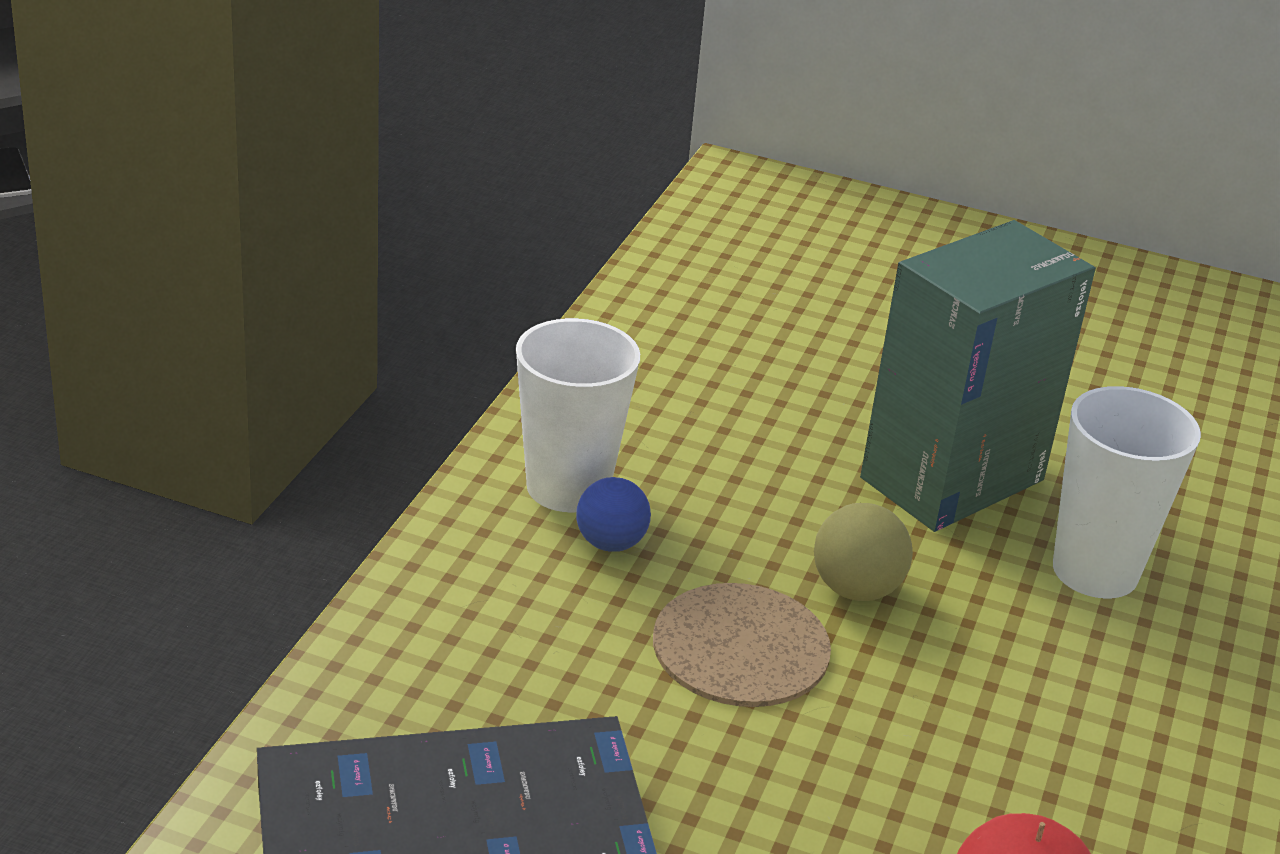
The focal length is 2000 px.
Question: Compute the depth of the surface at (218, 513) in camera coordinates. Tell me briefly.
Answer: Roughly 243.0cm.

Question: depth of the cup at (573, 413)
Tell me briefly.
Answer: 112.8cm or so.

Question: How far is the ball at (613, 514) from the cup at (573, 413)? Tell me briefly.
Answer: Estimated: 6.1cm.

